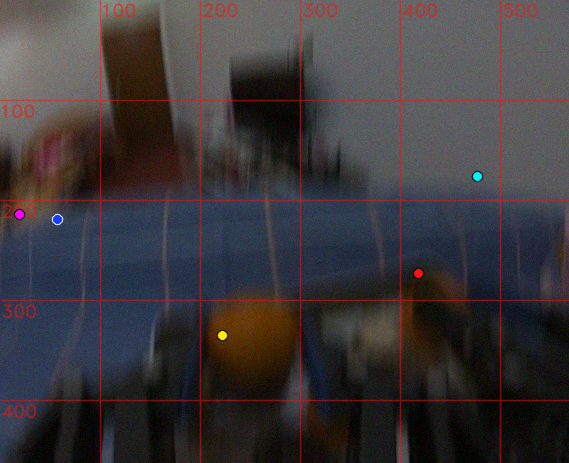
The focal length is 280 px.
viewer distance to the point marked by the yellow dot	3.7 in
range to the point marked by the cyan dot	33.2 in
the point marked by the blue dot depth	8.9 in
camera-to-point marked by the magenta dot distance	43.0 in
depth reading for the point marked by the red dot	7.5 in
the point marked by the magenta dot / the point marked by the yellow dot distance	74.1 in
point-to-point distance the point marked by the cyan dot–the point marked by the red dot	37.2 in
